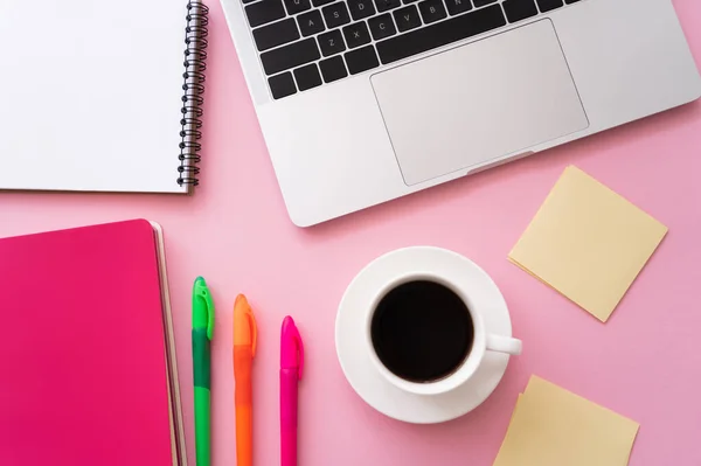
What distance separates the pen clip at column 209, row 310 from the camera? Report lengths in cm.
roughly 62.9 cm
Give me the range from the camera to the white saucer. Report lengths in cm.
roughly 60.2 cm
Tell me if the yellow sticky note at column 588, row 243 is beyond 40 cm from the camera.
yep
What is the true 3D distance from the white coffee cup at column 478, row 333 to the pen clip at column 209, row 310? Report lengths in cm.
roughly 19.0 cm
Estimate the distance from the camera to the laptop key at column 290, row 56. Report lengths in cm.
roughly 61.6 cm
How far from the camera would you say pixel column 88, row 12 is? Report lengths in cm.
roughly 63.8 cm
